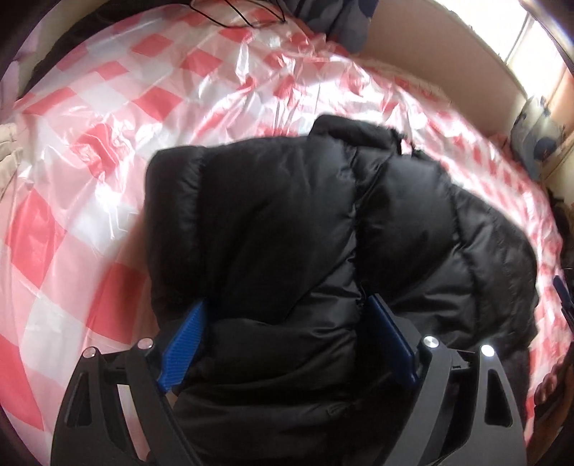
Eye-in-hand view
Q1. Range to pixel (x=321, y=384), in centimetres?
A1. That's 8.3 centimetres.

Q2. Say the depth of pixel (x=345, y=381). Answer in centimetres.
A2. The camera is 8.6 centimetres from pixel (x=345, y=381).

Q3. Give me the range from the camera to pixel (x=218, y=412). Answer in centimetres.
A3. Depth: 7.2 centimetres.

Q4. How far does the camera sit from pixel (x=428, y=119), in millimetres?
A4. The camera is 349 millimetres from pixel (x=428, y=119).

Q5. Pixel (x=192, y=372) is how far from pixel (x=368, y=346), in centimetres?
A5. About 8.7 centimetres.

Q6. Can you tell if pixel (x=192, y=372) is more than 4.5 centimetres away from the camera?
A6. yes

